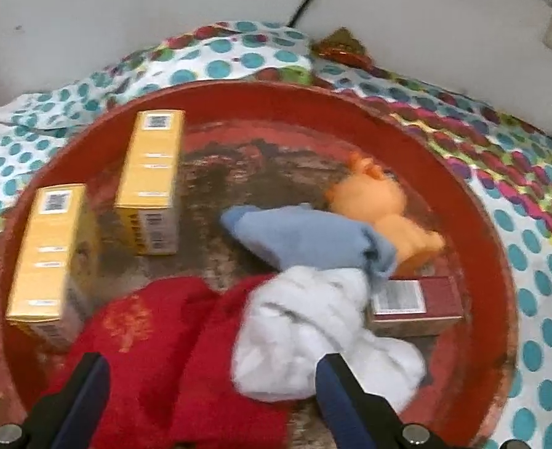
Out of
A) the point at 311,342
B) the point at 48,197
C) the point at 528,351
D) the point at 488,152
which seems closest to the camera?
the point at 311,342

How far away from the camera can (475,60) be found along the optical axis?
0.373 metres

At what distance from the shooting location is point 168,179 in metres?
0.205

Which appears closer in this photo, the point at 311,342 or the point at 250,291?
the point at 311,342

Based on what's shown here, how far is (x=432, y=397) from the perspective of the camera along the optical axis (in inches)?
7.79

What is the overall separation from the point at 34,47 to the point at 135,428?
0.619m

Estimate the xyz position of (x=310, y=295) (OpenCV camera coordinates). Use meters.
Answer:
(0.014, 0.028, 0.147)

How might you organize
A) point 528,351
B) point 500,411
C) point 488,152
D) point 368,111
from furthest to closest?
point 488,152
point 368,111
point 528,351
point 500,411

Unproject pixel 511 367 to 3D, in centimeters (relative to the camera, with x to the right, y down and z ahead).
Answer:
(13.9, 7.6, 17.5)

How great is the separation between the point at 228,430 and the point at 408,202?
22.0 cm

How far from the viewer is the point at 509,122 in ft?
1.293

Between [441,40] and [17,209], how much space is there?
1.459 ft

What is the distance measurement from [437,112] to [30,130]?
576 millimetres

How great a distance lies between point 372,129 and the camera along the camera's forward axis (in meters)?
0.299

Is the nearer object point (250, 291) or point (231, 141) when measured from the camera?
point (250, 291)

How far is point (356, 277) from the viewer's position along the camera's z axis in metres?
0.170

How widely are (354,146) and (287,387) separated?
235mm

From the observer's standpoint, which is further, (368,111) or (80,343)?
(368,111)

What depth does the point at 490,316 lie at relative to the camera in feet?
0.702

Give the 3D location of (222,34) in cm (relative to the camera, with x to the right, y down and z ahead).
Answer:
(-5.0, -20.6, 36.8)

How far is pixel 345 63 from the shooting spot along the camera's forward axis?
404mm

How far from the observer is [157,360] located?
15.0cm

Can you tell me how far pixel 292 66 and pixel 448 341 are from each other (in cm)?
27.7
